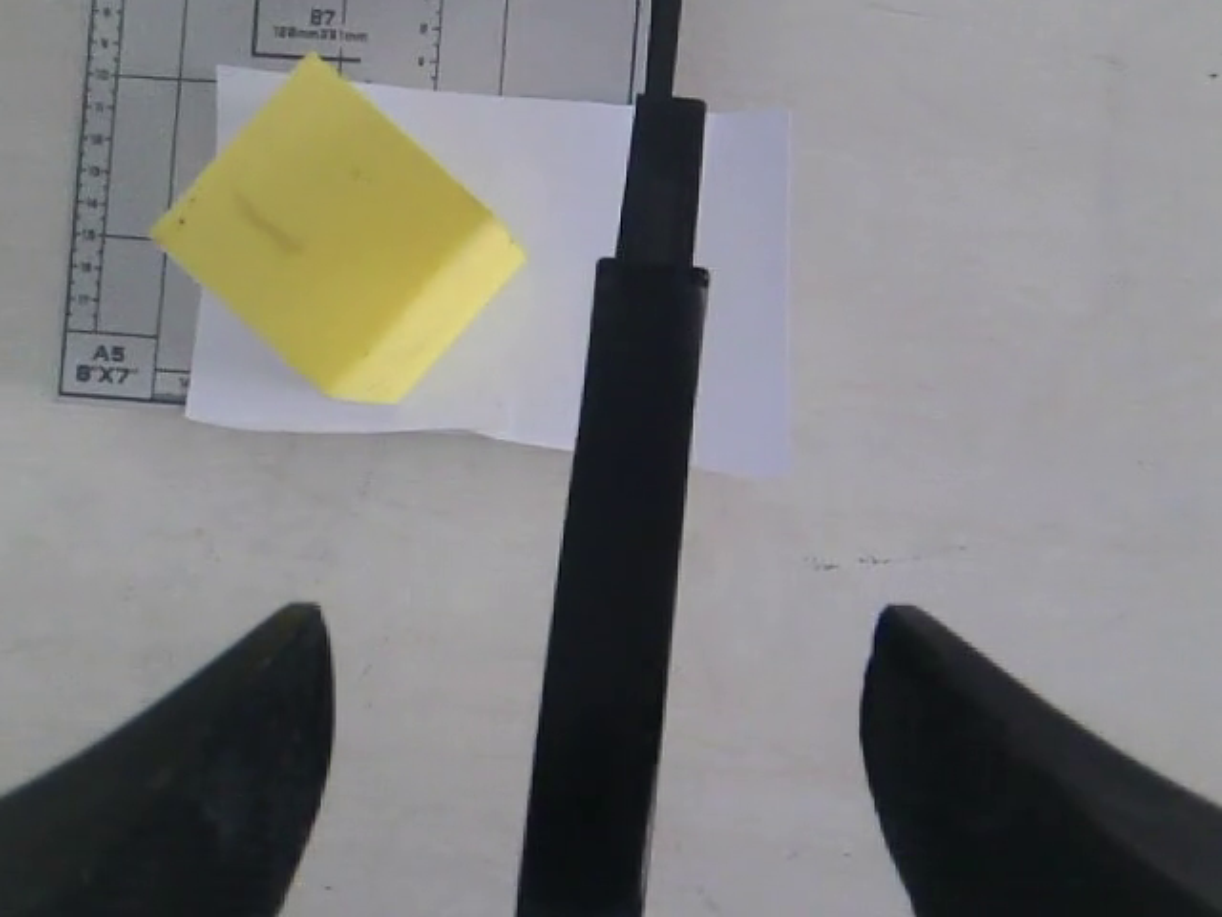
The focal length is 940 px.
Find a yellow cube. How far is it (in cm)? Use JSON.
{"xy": [335, 230], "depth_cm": 22.7}
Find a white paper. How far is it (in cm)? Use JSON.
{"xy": [745, 287], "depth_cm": 28.0}
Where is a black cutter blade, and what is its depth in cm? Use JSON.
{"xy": [631, 575], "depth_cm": 14.3}
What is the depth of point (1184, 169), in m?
0.305
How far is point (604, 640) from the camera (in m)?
0.139
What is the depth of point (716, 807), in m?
0.315
